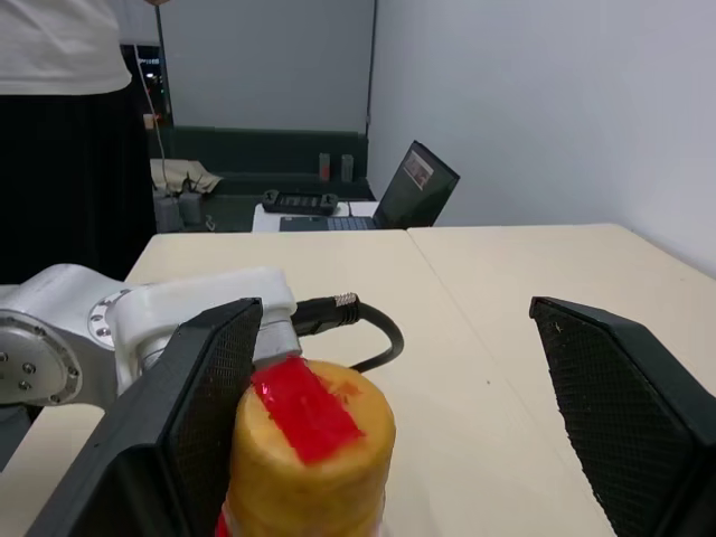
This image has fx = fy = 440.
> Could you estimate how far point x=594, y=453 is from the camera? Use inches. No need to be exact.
3 inches
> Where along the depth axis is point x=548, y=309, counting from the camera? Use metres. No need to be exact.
0.10 metres
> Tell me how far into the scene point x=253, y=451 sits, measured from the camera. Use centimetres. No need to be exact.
8 centimetres
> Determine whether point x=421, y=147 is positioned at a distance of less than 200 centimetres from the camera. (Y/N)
Y
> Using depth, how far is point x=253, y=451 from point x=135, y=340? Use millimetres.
61 millimetres
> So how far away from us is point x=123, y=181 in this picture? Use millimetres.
861 millimetres
